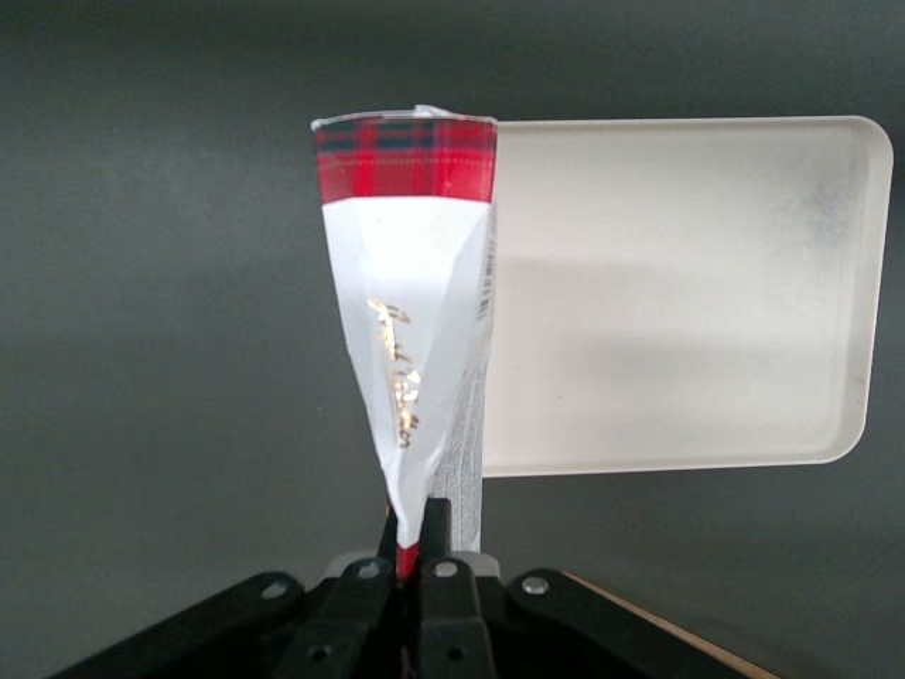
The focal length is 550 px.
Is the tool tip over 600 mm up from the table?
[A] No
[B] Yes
A
